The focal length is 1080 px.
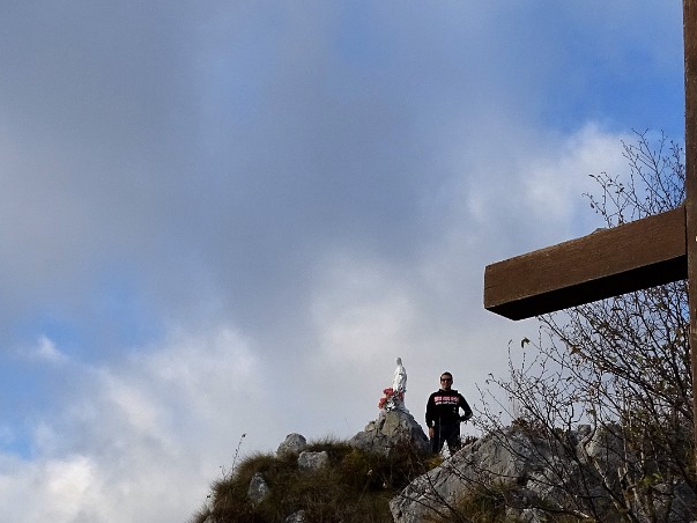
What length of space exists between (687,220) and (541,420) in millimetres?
6102

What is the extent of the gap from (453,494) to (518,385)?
5.59 m

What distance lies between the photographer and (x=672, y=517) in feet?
36.2

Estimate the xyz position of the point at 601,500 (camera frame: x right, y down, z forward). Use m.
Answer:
(2.42, 2.29, 10.16)

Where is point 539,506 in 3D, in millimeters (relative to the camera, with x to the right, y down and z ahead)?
(1794, 2305, 9995)

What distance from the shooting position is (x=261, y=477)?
22.9m

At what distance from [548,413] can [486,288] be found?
574 centimetres

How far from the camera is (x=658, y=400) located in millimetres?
9968

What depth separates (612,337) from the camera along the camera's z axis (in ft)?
34.2

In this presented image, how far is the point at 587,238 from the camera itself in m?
4.51

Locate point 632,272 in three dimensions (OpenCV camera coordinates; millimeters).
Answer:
(1136, 48, 4306)

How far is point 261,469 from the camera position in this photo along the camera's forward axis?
2314 cm

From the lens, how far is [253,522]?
70.5 ft

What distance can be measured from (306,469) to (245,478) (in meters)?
1.34

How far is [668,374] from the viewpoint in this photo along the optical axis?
9611 mm

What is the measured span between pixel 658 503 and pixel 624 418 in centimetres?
103

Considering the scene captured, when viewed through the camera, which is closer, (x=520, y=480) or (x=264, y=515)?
(x=520, y=480)

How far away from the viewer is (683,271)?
13.9ft

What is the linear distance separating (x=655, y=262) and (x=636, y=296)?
685 cm
